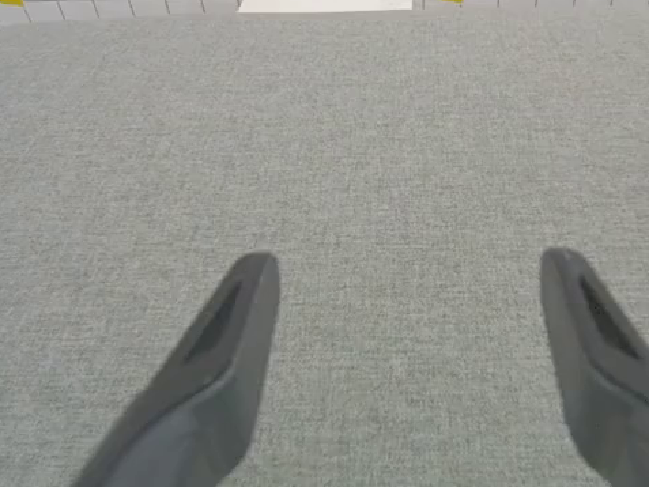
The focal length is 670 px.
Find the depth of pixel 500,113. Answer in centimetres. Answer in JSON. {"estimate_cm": 27.3}
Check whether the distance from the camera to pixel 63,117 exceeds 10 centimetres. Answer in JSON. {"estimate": true}
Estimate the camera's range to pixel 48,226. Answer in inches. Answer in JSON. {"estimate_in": 10.1}
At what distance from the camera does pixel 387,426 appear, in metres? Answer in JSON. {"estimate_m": 0.181}
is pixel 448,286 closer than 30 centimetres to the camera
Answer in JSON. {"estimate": true}
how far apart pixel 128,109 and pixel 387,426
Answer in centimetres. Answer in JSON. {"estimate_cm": 19.9}
